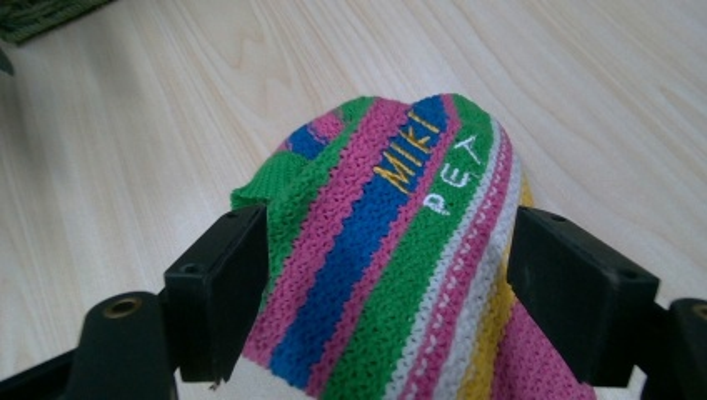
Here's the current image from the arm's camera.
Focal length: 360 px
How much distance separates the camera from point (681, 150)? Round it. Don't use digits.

Seventeen centimetres

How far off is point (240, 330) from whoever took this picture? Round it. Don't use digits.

Eight centimetres

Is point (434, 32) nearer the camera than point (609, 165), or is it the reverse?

Point (609, 165)

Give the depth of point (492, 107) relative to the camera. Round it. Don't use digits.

Nineteen centimetres

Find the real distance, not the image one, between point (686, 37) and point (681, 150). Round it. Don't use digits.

Seven centimetres

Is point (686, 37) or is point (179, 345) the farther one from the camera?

Point (686, 37)

